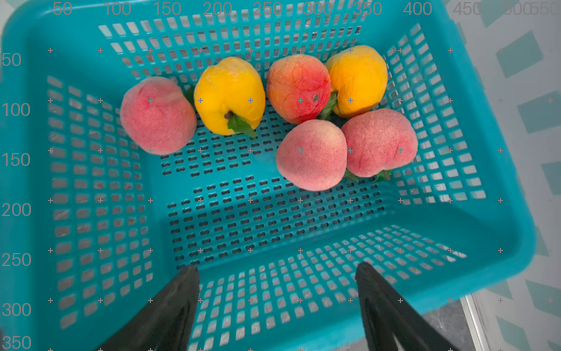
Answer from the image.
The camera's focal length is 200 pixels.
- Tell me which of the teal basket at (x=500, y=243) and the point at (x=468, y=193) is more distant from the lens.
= point at (x=468, y=193)
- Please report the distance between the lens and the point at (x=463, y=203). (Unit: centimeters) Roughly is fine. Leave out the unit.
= 19
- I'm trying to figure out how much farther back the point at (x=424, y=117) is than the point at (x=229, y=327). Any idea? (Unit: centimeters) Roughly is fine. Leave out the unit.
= 7
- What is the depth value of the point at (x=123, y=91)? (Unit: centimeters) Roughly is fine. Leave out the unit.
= 21
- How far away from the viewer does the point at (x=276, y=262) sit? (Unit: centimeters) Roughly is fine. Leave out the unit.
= 21
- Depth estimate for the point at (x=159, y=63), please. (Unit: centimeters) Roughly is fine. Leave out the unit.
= 20
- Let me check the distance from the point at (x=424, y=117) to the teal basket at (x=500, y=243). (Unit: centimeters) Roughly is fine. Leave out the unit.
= 12
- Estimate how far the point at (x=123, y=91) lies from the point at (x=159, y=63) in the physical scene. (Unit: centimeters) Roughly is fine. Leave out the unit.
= 5
